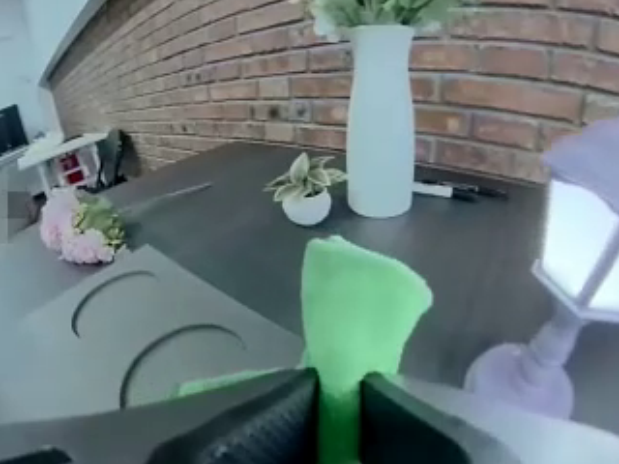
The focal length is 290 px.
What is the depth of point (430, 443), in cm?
6.4
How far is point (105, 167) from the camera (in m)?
1.472
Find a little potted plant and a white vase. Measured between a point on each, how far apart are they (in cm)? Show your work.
Little potted plant: pixel (302, 192), depth ≈ 34.4 cm
White vase: pixel (380, 113), depth ≈ 33.4 cm
Gap across the image ≈ 13.2 cm
Depth gap = 34.4 − 33.4 = 1.0 cm
Total distance = √(gap across the image² + depth gap²) = √(13.2² + 1.0²) = 13.2 cm
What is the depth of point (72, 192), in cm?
32.5
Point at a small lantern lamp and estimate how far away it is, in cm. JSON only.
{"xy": [608, 236], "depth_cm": 7.7}
